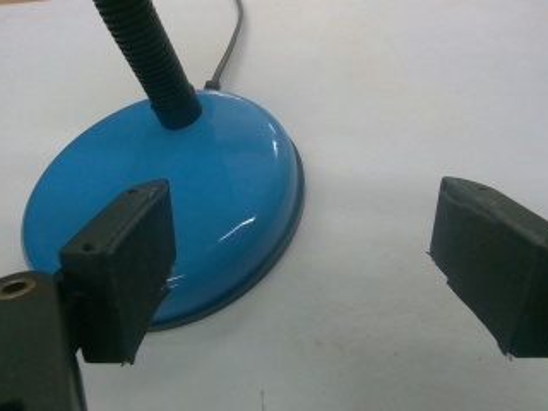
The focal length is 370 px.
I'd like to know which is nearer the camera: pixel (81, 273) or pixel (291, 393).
pixel (81, 273)
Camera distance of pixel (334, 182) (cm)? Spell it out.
nineteen centimetres
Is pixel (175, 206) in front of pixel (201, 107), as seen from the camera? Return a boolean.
true
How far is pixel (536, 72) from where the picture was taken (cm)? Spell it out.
twenty-two centimetres
